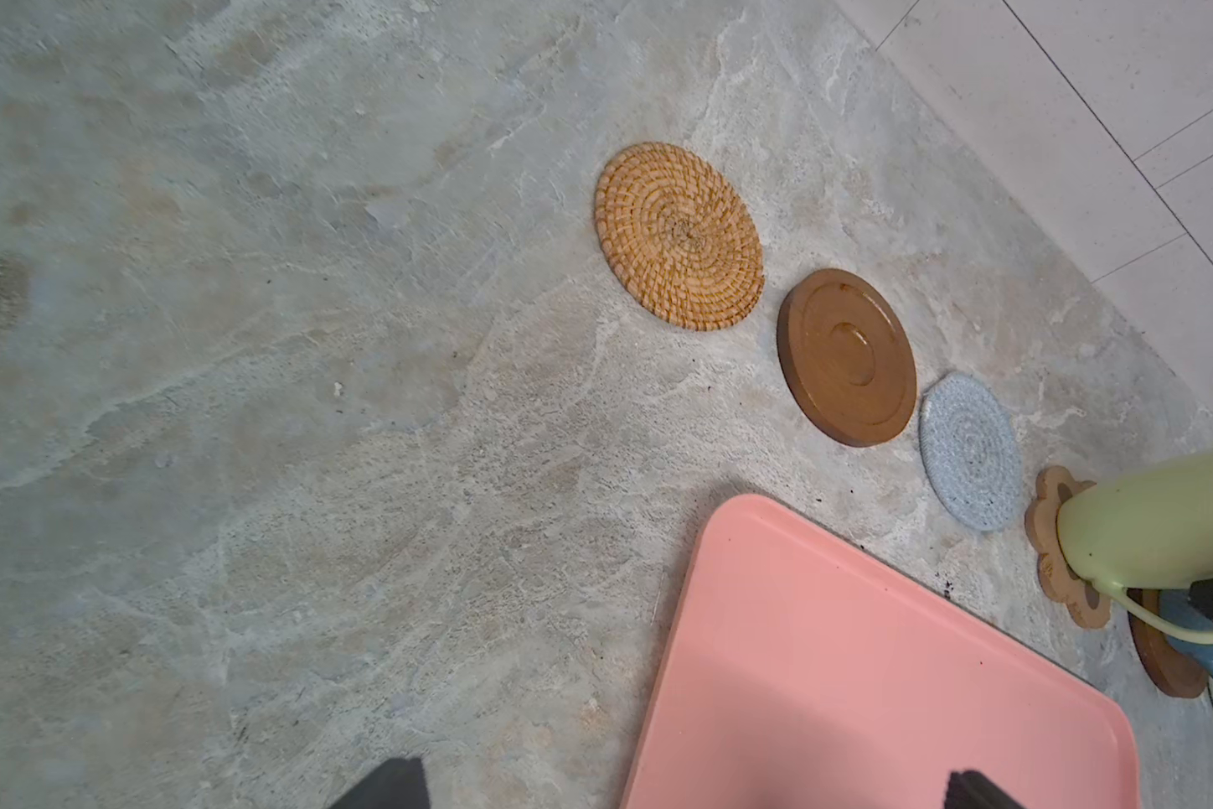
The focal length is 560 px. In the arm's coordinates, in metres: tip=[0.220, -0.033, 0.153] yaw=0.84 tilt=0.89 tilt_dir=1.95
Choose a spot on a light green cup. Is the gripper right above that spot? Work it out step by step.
Light green cup: at (1153, 530)
Spot straight below the gripper: (492, 713)
Gap right in the image ≈ 0.417 m
Gap up in the image ≈ 0.093 m
Image right, in the arm's axes = (cos(yaw), sin(yaw)) = (cos(0.84), sin(0.84)) = (0.667, 0.745)
Image up, in the arm's axes = (-sin(yaw), cos(yaw)) = (-0.745, 0.667)
Move = gap right × image right + gap up × image up = 0.417 × (0.667, 0.745) + 0.093 × (-0.745, 0.667) = (0.209, 0.373) m
Goal = tip + move = (0.220, -0.033) + (0.209, 0.373) = (0.429, 0.340) m
Distance to move = √(0.209² + 0.373²) = 0.428 m
Lined up (within 0.02 m)? 0.428 ≥ 0.02, so no
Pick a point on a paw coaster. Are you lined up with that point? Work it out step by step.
Paw coaster: at (1051, 500)
Spot straight below the gripper: (492, 713)
Gap right in the image ≈ 0.406 m
Gap up in the image ≈ 0.124 m
Image right, in the arm's axes = (cos(yaw), sin(yaw)) = (cos(0.84), sin(0.84)) = (0.667, 0.745)
Image up, in the arm's axes = (-sin(yaw), cos(yaw)) = (-0.745, 0.667)
Move = gap right × image right + gap up × image up = 0.406 × (0.667, 0.745) + 0.124 × (-0.745, 0.667) = (0.178, 0.385) m
Goal = tip + move = (0.220, -0.033) + (0.178, 0.385) = (0.398, 0.352) m
Distance to move = √(0.178² + 0.385²) = 0.424 m
Lined up (within 0.02 m)? 0.424 ≥ 0.02, so no
